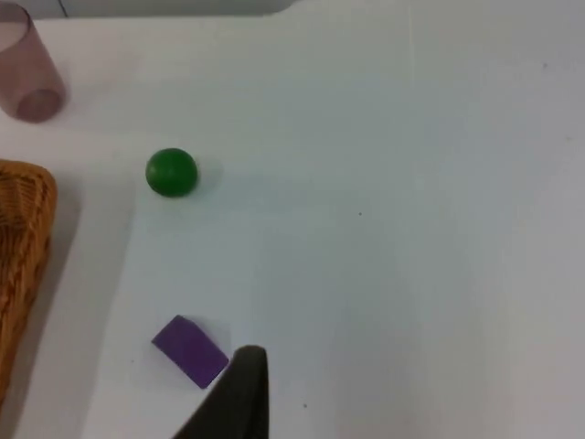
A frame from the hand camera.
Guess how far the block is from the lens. Looking through the camera, the block is about 0.417 m away.
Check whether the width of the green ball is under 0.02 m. no
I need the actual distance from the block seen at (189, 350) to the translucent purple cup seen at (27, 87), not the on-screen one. The distance separating the block and the translucent purple cup is roughly 0.320 m.
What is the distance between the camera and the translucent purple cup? The translucent purple cup lies at roughly 0.547 m from the camera.
